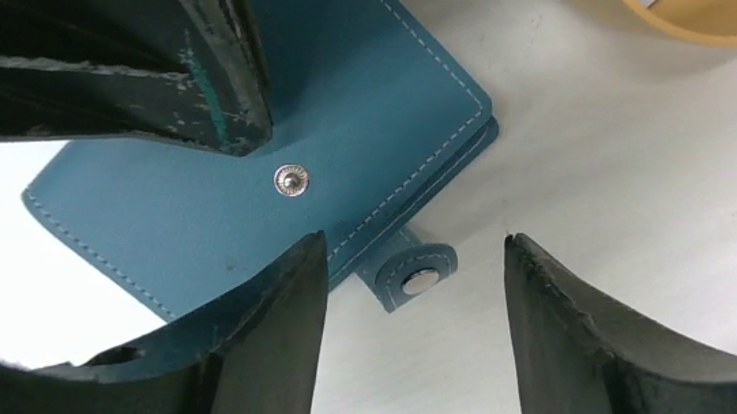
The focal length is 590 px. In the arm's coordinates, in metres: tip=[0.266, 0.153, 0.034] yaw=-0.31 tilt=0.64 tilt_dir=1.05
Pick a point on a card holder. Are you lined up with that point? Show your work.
Card holder: pixel (180, 217)
Going straight down, the gripper lands at: (407, 225)
Error right in the picture ~ -0.059 m
Error up in the picture ~ 0.005 m
Picture right, in the arm's axes = (cos(yaw), sin(yaw)) = (cos(-0.31), sin(-0.31)) = (0.952, -0.305)
Picture up, in the arm's axes = (-sin(yaw), cos(yaw)) = (0.305, 0.952)
Move = error right * picture right + error up * picture up = -0.059 * (0.952, -0.305) + 0.005 * (0.305, 0.952) = (-0.055, 0.023) m
Goal = tip + move = (0.266, 0.153) + (-0.055, 0.023) = (0.211, 0.176) m
Length of the move = sqrt((-0.055)**2 + 0.023**2) = 0.060 m
Lined up (within 0.02 m)? 0.060 >= 0.02, so no
